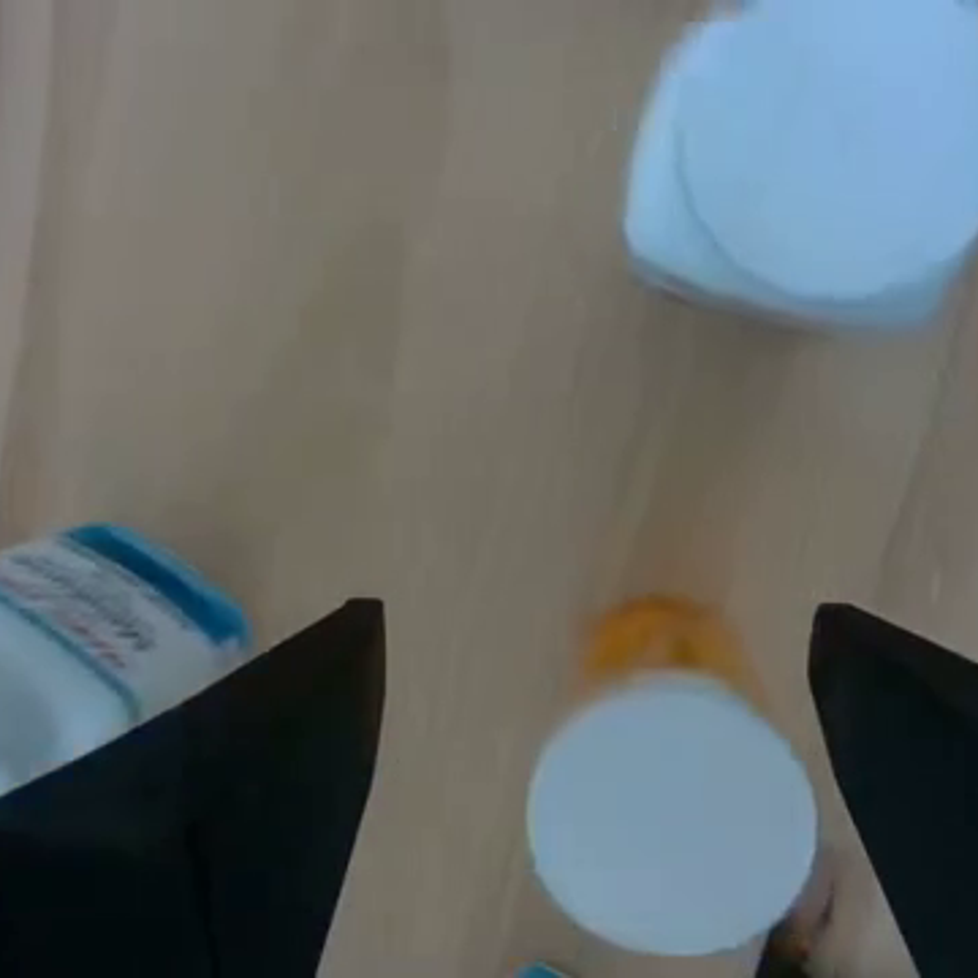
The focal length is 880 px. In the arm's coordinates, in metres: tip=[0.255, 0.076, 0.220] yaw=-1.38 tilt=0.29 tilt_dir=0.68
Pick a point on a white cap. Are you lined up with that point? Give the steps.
White cap: pixel (672, 791)
Where the gripper would land: (638, 545)
Error right in the image: about 0.007 m
Error up in the image: about -0.028 m
Image right, in the arm's axes = (cos(yaw), sin(yaw)) = (cos(-1.38), sin(-1.38)) = (0.190, -0.982)
Image up, in the arm's axes = (-sin(yaw), cos(yaw)) = (0.982, 0.190)
Move = error right * image right + error up * image up = 0.007 * (0.190, -0.982) + (-0.028) * (0.982, 0.190) = (-0.026, -0.012) m
Goal = tip + move = (0.255, 0.076) + (-0.026, -0.012) = (0.229, 0.064) m
Distance to move = sqrt((-0.026)^2 + (-0.012)^2) = 0.029 m
Lined up (within 0.02 m)? 0.029 >= 0.02, so no
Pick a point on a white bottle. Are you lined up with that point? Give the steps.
White bottle: pixel (31, 647)
Where the gripper would land: (638, 545)
Error right in the image: about -0.103 m
Error up in the image: about -0.012 m
Image right, in the arm's axes = (cos(yaw), sin(yaw)) = (cos(-1.38), sin(-1.38)) = (0.190, -0.982)
Image up, in the arm's axes = (-sin(yaw), cos(yaw)) = (0.982, 0.190)
Move = error right * image right + error up * image up = -0.103 * (0.190, -0.982) + (-0.012) * (0.982, 0.190) = (-0.031, 0.099) m
Goal = tip + move = (0.255, 0.076) + (-0.031, 0.099) = (0.224, 0.175) m
Distance to move = sqrt((-0.031)^2 + 0.099^2) = 0.104 m
Lined up (within 0.02 m)? 0.104 >= 0.02, so no
